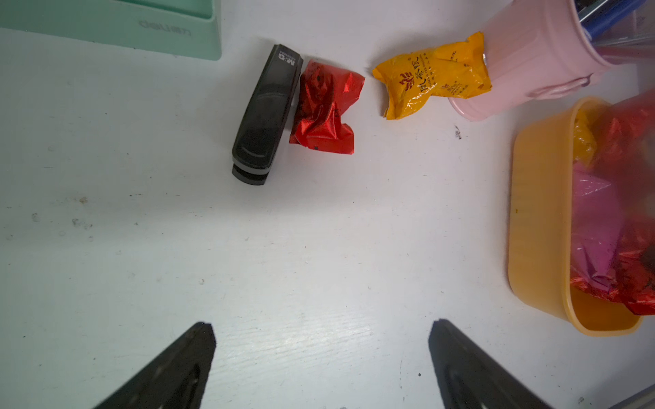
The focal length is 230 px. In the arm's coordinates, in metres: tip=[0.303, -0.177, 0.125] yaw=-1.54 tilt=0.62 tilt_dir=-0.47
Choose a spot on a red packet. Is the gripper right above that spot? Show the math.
Red packet: at (331, 86)
Going straight down, the gripper lands at: (282, 271)
Offset right in the image ≈ 0.031 m
Offset up in the image ≈ 0.144 m
Image right, in the arm's axes = (cos(yaw), sin(yaw)) = (cos(-1.54), sin(-1.54)) = (0.031, -1.000)
Image up, in the arm's axes = (-sin(yaw), cos(yaw)) = (1.000, 0.031)
Move = offset right × image right + offset up × image up = 0.031 × (0.031, -1.000) + 0.144 × (1.000, 0.031) = (0.145, -0.027) m
Target = tip + move = (0.303, -0.177) + (0.145, -0.027) = (0.448, -0.204) m
Distance to move = √(0.145² + (-0.027)²) = 0.147 m
Lined up (within 0.02 m)? 0.147 ≥ 0.02, so no
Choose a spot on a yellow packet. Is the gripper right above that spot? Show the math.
Yellow packet: at (444, 71)
Going straight down, the gripper lands at: (282, 271)
Offset right in the image ≈ 0.142 m
Offset up in the image ≈ 0.173 m
Image right, in the arm's axes = (cos(yaw), sin(yaw)) = (cos(-1.54), sin(-1.54)) = (0.031, -1.000)
Image up, in the arm's axes = (-sin(yaw), cos(yaw)) = (1.000, 0.031)
Move = offset right × image right + offset up × image up = 0.142 × (0.031, -1.000) + 0.173 × (1.000, 0.031) = (0.177, -0.137) m
Target = tip + move = (0.303, -0.177) + (0.177, -0.137) = (0.480, -0.314) m
Distance to move = √(0.177² + (-0.137)²) = 0.224 m
Lined up (within 0.02 m)? 0.224 ≥ 0.02, so no
